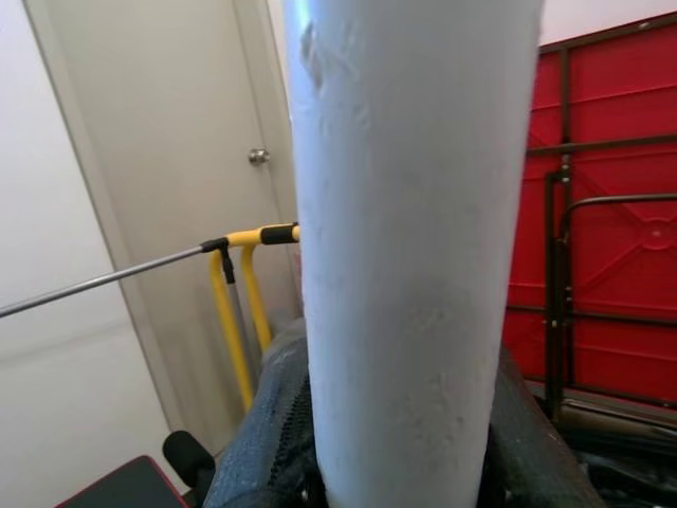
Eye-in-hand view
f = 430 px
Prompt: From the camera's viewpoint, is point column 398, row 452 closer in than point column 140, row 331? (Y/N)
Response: Y

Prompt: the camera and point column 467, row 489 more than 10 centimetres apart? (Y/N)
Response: N

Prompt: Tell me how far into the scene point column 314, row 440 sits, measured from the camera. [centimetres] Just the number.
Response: 6.7

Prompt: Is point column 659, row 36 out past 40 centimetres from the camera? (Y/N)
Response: Y

